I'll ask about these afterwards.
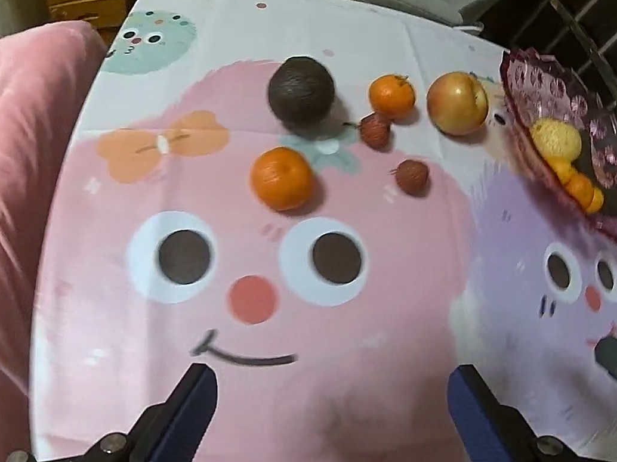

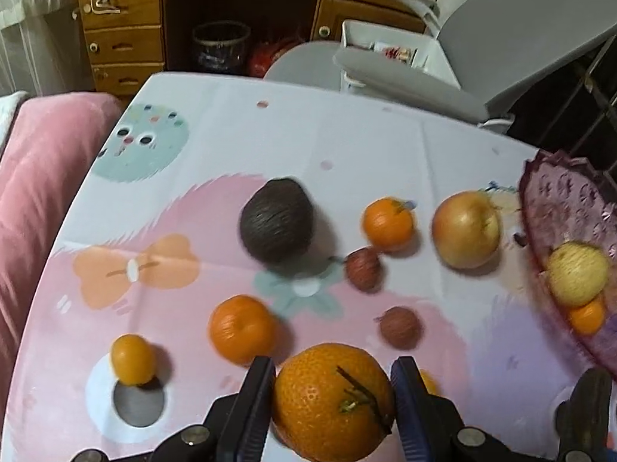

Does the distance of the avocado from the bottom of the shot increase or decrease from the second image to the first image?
Increase.
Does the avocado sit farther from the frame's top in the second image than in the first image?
Yes.
